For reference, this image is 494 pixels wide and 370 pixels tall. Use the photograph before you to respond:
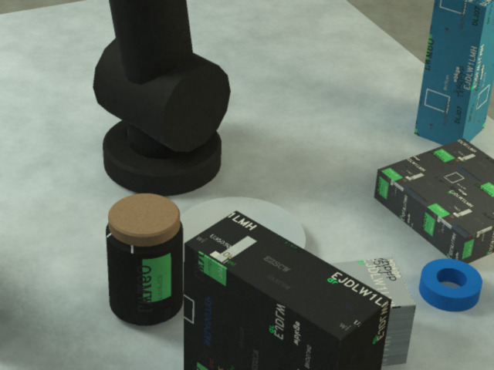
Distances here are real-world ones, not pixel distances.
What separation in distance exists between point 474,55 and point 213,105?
320 millimetres

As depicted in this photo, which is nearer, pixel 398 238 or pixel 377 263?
pixel 377 263

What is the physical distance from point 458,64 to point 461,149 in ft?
0.346

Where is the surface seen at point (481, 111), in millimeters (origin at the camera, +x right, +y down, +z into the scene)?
(300, -94, 1348)

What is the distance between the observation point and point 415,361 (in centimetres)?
102.7

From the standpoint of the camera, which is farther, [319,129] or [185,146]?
[319,129]

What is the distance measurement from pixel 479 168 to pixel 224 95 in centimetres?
31.1

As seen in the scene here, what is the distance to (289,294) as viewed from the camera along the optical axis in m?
0.785

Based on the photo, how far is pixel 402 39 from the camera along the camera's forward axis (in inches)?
116.49

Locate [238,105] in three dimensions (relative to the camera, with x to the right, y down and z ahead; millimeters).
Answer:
(-11, -106, 1409)

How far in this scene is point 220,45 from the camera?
1.547 meters

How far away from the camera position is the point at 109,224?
1.007 meters

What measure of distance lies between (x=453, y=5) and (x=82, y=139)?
0.485 meters

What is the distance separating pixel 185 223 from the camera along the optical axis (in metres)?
1.170

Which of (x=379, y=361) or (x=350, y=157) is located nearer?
(x=379, y=361)

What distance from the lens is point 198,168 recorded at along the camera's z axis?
1229mm

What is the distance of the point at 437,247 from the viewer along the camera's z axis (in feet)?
3.843
